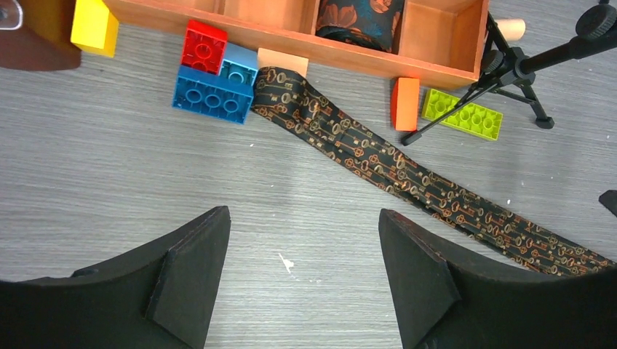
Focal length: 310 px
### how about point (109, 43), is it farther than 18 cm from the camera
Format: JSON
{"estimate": true}

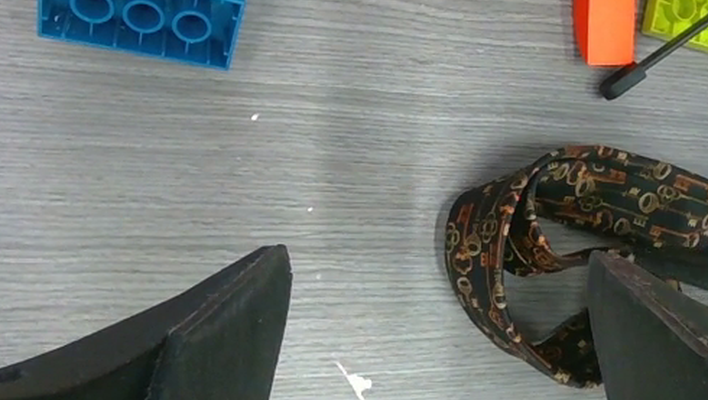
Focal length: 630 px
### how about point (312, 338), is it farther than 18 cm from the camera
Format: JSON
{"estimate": true}

